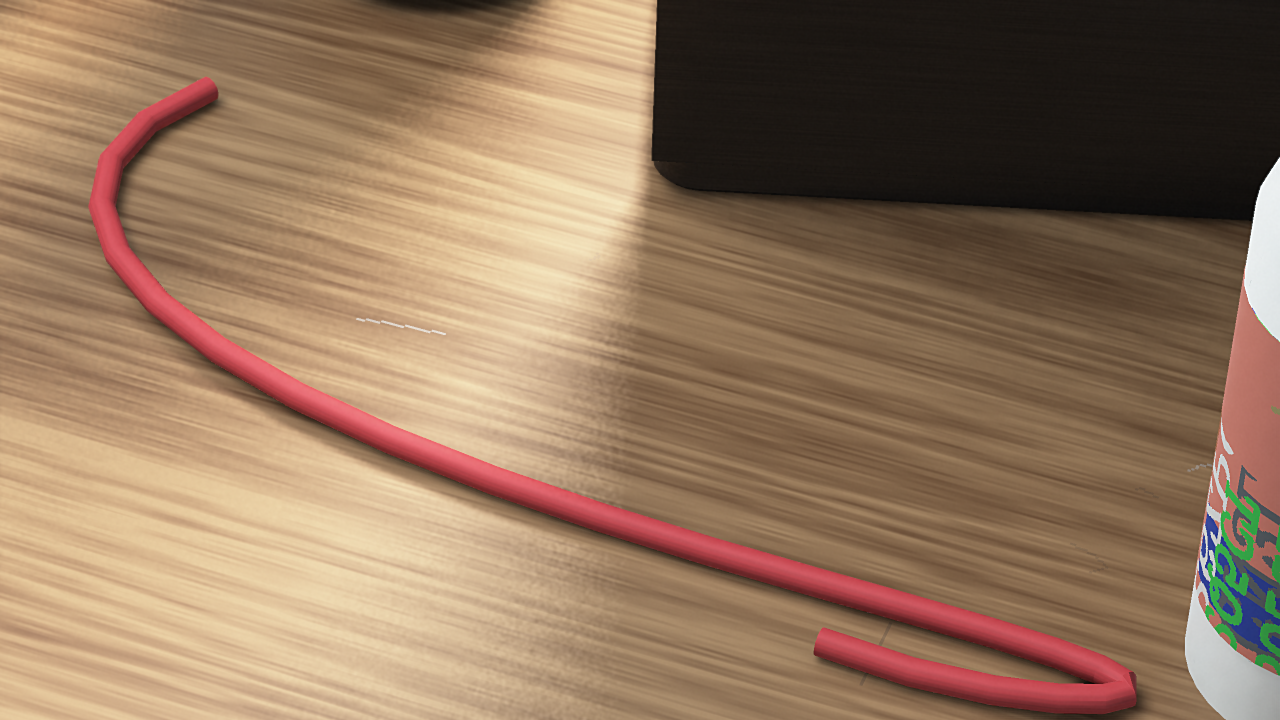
Q1. What's the depth to the spot at pixel x=855, y=330 in inches? Roughly is fine.
A1. 28

Q2. Can you estimate how far the spot at pixel x=1210, y=373 is from the spot at pixel x=899, y=116 in inches? Roughly is fine.
A2. 3

Q3. Looking at this photo, what's the depth of the spot at pixel x=444, y=211 in inches? Roughly is fine.
A3. 29

Q4. Find the depth of the spot at pixel x=1210, y=373. Measure in inches. Roughly is fine.
A4. 28

